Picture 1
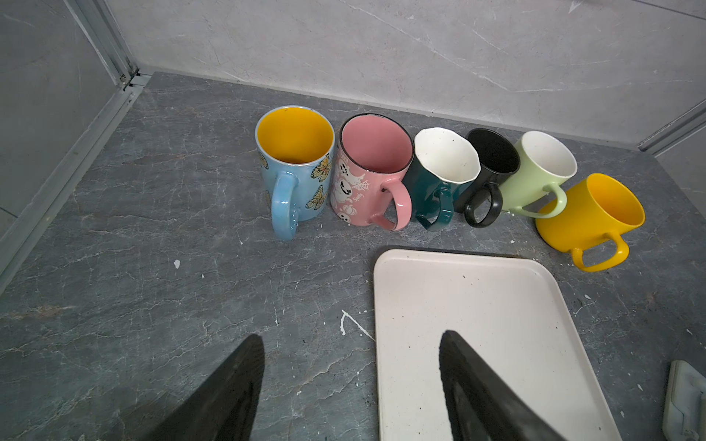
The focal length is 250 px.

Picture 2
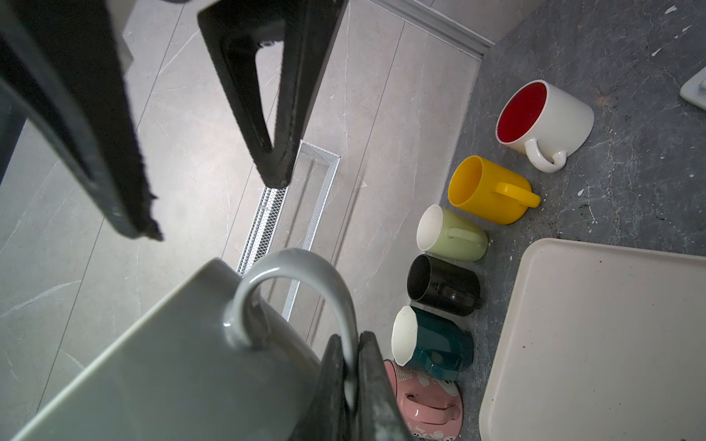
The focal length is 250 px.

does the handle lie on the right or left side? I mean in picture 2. Right.
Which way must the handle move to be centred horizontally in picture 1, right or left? Left.
